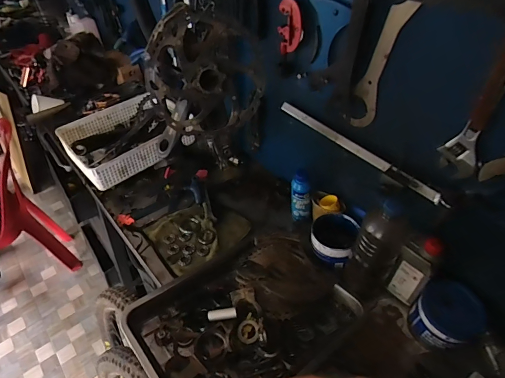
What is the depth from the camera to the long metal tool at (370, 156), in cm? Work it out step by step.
Edge pixels: (281, 106), (448, 205)
Actual span across the line of sight ≈ 38.4 cm
Span in pixels = sqrt((448 - 281)^2 + (205 - 106)^2) = 194 px
Focal length ≈ 350 px
Distance = focal length * actual span / span in pixels = 350 * 38.4 / 194 = 69.3 cm
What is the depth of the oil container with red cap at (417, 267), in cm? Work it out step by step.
Edge pixels: (430, 237), (401, 302)
Actual span across the line of sight ≈ 13.7 cm
Span in pixels = sqrt((430 - 401)^2 + (302 - 237)^2) = 71 px
Distance = focal length * actual span / span in pixels = 350 * 13.7 / 71 = 67.5 cm
